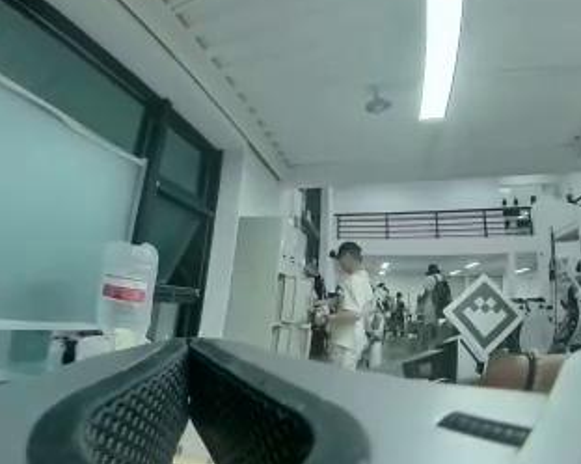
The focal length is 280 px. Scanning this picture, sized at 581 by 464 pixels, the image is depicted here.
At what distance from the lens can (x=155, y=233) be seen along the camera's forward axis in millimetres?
2081

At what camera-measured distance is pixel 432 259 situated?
28.434 feet

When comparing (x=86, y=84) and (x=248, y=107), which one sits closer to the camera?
(x=86, y=84)

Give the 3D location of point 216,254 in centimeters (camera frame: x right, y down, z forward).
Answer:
(-65.7, 21.3, 254.5)

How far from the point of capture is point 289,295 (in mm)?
2568

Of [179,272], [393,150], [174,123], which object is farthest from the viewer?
[393,150]

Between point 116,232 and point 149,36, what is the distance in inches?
52.59

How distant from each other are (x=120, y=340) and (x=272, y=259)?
1.546m

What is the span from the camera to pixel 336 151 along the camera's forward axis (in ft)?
11.349

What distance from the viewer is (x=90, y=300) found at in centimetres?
140.8

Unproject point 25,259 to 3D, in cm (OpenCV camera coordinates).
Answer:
(-129.1, 17.9, 99.0)

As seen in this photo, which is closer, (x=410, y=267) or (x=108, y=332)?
(x=108, y=332)

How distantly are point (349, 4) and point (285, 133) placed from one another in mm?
1622

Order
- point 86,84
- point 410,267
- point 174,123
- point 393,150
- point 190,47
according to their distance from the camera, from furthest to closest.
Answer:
1. point 410,267
2. point 393,150
3. point 174,123
4. point 190,47
5. point 86,84

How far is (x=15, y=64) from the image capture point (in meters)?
0.862

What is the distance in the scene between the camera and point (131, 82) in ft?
5.365

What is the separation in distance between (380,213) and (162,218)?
7.634 meters

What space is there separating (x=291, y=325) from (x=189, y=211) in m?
1.372

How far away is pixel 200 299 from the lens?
2452mm

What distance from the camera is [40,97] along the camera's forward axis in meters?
1.046

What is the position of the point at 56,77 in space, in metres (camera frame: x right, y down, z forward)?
(-1.316, -0.948, 1.127)

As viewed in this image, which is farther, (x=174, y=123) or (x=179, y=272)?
(x=179, y=272)

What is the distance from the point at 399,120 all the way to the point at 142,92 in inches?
94.66
